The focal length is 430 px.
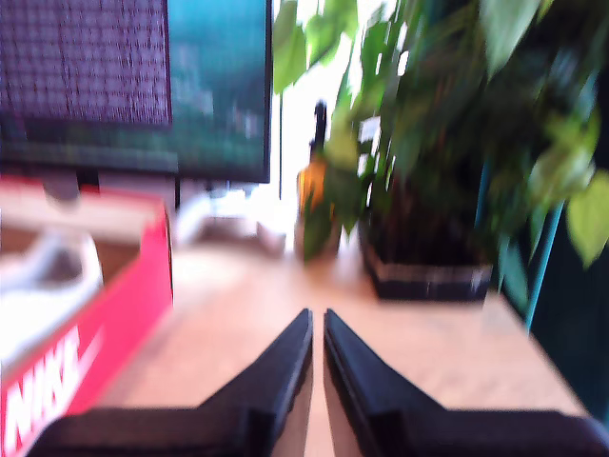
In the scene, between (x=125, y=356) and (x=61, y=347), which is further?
(x=125, y=356)

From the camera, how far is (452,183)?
0.449m

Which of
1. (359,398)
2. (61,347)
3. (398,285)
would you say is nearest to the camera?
(359,398)

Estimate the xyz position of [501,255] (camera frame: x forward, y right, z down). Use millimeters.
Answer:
(481, 212, 30)

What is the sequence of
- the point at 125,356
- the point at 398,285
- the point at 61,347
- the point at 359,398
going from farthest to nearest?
the point at 398,285, the point at 125,356, the point at 61,347, the point at 359,398

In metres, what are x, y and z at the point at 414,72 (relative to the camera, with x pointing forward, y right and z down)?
(0.403, 0.097, -0.145)

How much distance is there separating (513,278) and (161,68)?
17.23 inches

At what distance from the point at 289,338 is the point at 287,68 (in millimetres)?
360

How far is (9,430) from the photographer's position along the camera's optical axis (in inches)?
9.40

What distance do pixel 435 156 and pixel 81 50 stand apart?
0.369 meters

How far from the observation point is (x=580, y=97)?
14.71 inches

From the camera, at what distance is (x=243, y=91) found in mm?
422

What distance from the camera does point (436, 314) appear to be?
44.7 cm

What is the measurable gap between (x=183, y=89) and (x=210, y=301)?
8.53 inches

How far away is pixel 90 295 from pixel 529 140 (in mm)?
411

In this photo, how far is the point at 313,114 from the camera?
0.513 metres

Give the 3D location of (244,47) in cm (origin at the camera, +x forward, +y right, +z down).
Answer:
(40.9, -6.2, -17.1)

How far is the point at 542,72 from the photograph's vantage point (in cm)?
37.6

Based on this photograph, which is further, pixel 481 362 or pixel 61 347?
pixel 481 362

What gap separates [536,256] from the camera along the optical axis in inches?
21.53

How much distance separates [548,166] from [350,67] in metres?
0.221

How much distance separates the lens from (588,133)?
0.369 metres

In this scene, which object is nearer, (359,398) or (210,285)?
(359,398)
